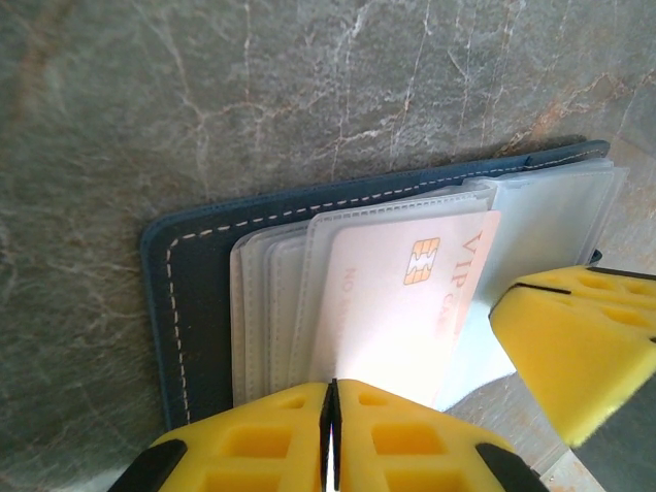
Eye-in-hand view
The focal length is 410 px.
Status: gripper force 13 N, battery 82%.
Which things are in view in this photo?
A dark blue card holder with clear sleeves, a pale pink card, yellow gripper fingers and a grey-green veined surface are in view.
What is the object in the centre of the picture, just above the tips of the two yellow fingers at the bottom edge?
A pale pink card in a clear sleeve.
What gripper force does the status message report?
13 N.
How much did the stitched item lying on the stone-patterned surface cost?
The photo cannot tell its price.
What distance is the spot at pixel (361, 433) from the camera at? Roughly is fine.
~7 centimeters
Can you tell how far the spot at pixel (560, 322) is from the camera? Roughly is fine.
~11 centimeters
